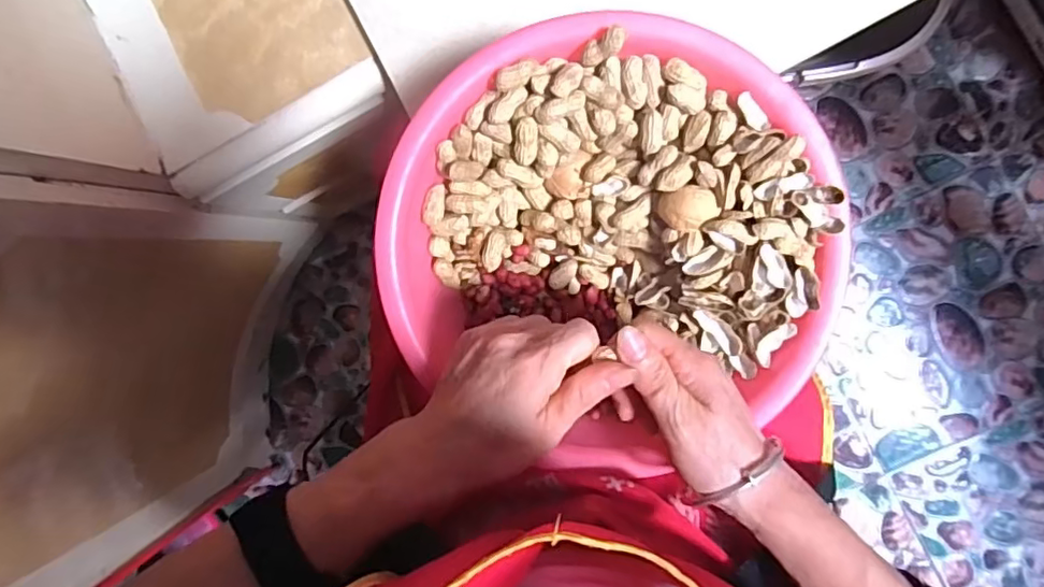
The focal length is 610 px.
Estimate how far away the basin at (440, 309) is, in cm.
37.9
